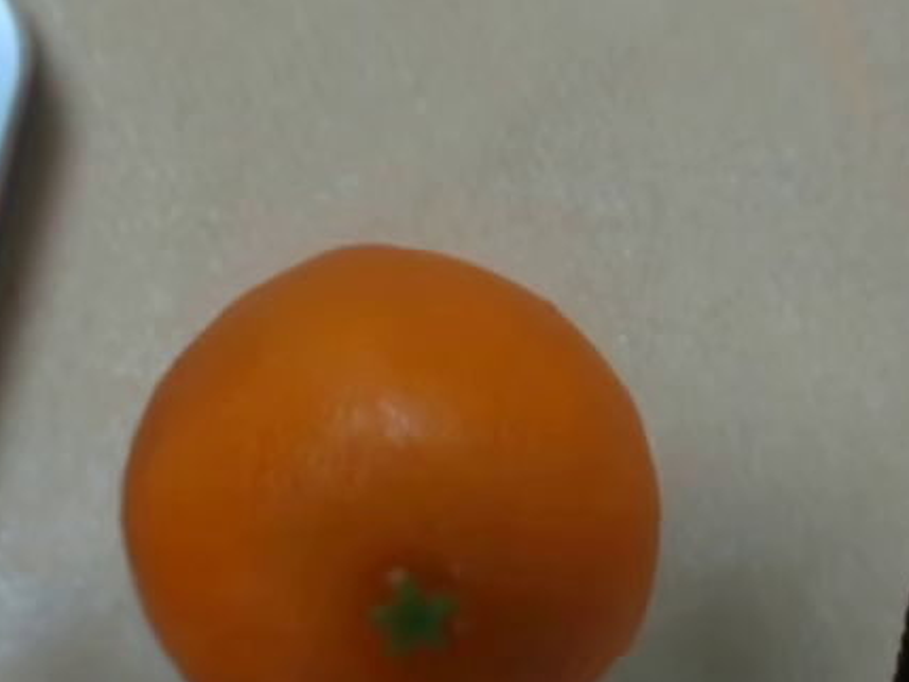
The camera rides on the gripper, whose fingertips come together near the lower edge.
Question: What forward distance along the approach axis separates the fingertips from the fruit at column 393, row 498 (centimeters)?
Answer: approx. 2.8 cm

